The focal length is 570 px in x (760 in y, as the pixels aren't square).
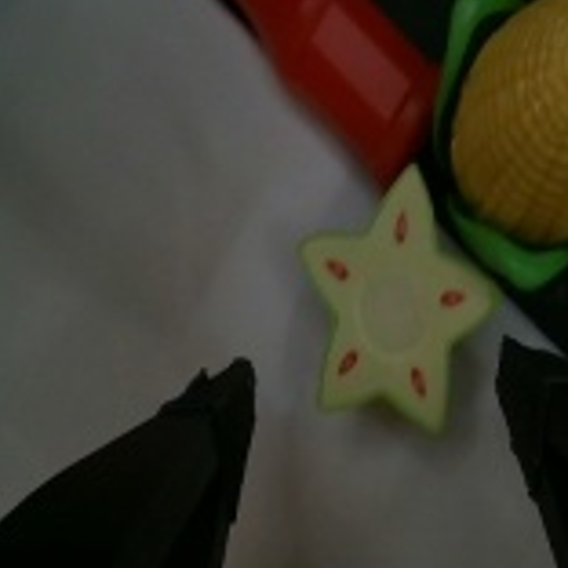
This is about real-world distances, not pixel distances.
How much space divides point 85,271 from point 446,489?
0.417 ft

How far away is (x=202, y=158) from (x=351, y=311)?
0.069 metres

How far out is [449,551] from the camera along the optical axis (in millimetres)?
170

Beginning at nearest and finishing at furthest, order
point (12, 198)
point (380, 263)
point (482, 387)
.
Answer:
point (380, 263), point (482, 387), point (12, 198)

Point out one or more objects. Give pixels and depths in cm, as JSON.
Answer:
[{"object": "yellow-green starfruit", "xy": [395, 300], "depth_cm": 14.4}, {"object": "red bottle", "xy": [336, 20], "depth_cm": 15.7}, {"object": "white board", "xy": [63, 245], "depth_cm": 19.6}]

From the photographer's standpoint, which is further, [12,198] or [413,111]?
[12,198]

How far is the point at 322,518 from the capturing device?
0.584 ft

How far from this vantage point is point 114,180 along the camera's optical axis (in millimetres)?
193

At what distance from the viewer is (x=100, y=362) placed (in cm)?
19.3

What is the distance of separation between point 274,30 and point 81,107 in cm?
7.1

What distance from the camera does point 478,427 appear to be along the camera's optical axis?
0.170m

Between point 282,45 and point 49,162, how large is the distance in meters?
0.086

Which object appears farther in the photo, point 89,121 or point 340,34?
point 89,121

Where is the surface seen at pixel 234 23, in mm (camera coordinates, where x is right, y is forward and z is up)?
(-15, 185, 62)

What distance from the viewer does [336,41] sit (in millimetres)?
156

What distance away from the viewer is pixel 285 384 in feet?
0.592

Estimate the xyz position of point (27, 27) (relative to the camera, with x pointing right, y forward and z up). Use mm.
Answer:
(-84, 201, 64)

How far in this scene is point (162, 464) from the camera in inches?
3.77
